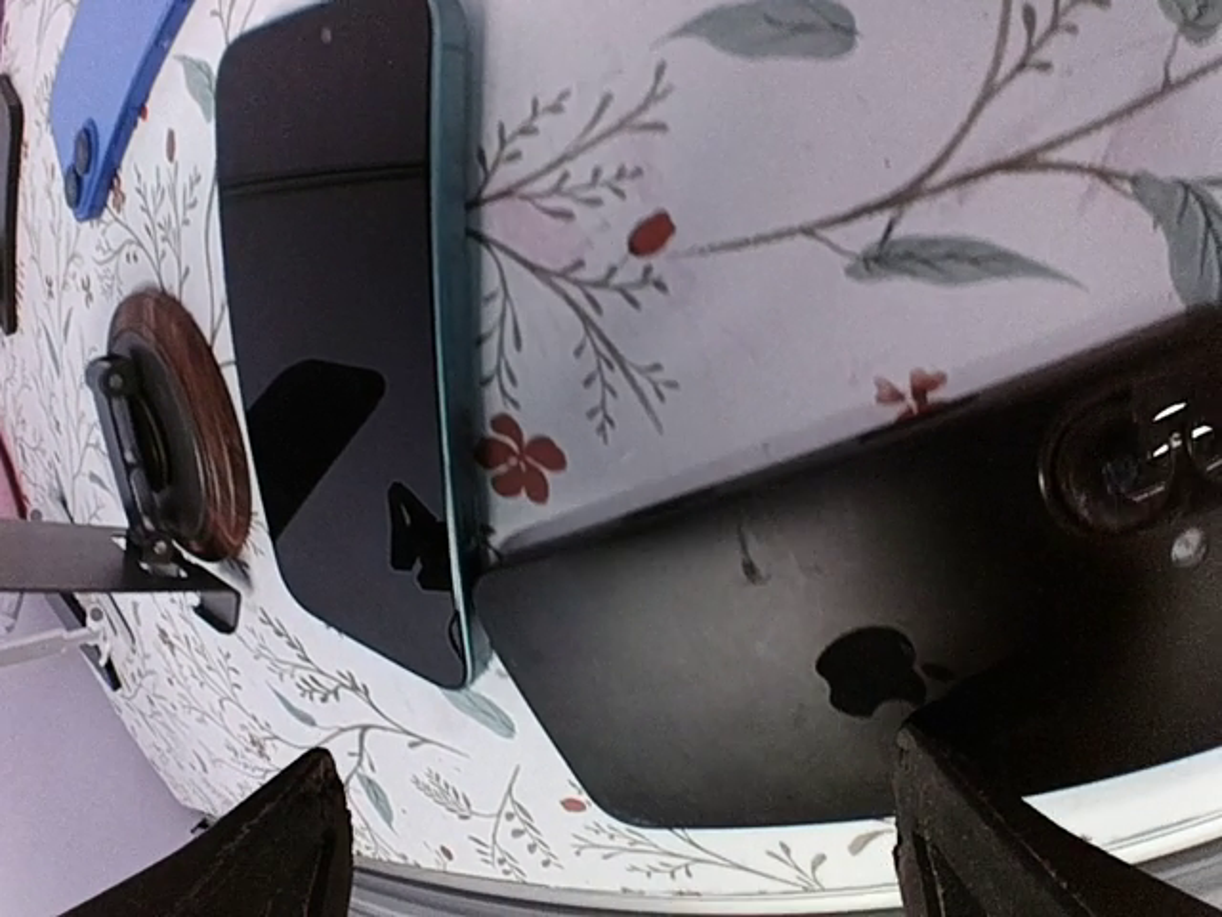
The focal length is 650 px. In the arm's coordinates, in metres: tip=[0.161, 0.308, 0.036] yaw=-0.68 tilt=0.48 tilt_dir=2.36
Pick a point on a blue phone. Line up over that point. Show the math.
Blue phone: pixel (121, 39)
Going straight down, the gripper lands at: (679, 699)
Gap right in the image ≈ -0.175 m
Gap up in the image ≈ 0.154 m
Image right, in the arm's axes = (cos(yaw), sin(yaw)) = (cos(-0.68), sin(-0.68)) = (0.778, -0.629)
Image up, in the arm's axes = (-sin(yaw), cos(yaw)) = (0.629, 0.778)
Move = gap right × image right + gap up × image up = -0.175 × (0.778, -0.629) + 0.154 × (0.629, 0.778) = (-0.039, 0.230) m
New position = tip + move = (0.161, 0.308) + (-0.039, 0.230) = (0.122, 0.538) m
Length of the move = √((-0.039)² + 0.230²) = 0.233 m
Lined up already (within 0.02 m)? 0.233 ≥ 0.02, so no
